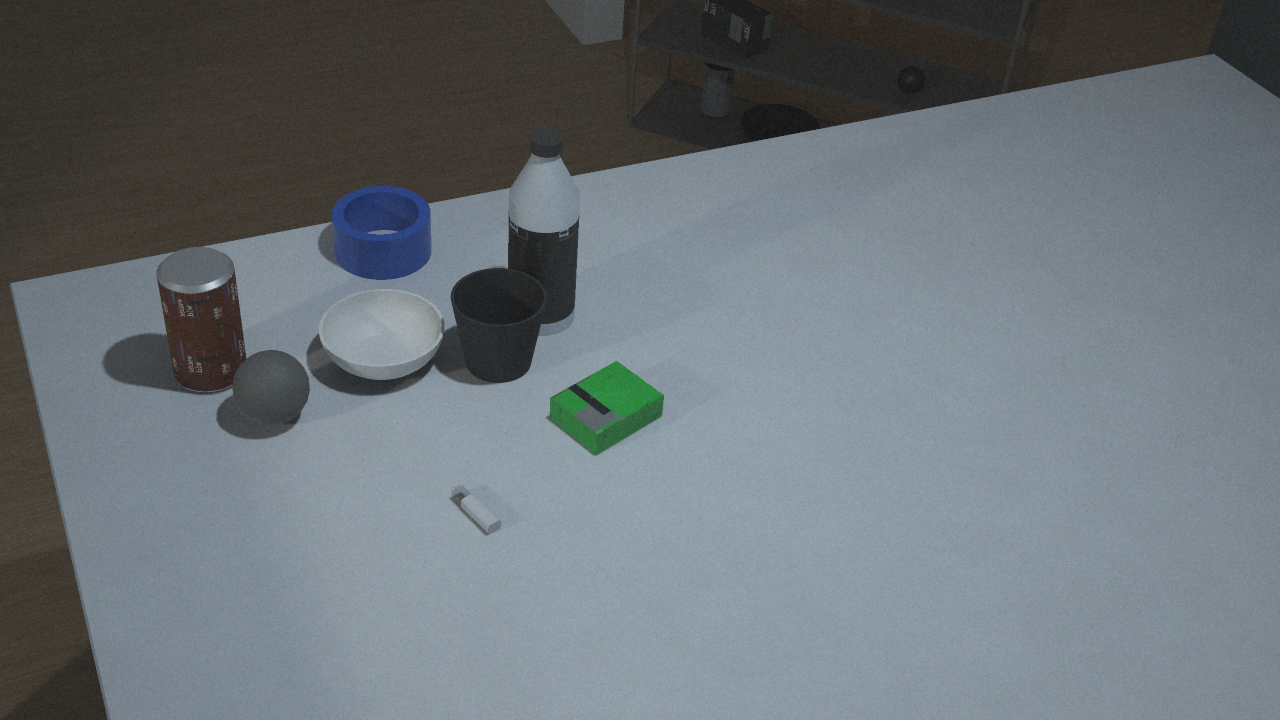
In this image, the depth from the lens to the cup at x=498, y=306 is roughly 143 cm.
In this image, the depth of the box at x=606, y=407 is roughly 135 cm.
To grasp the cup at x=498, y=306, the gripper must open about 8 cm.
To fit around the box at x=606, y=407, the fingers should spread 9 cm.
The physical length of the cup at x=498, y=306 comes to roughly 11 cm.
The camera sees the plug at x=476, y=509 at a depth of 126 cm.
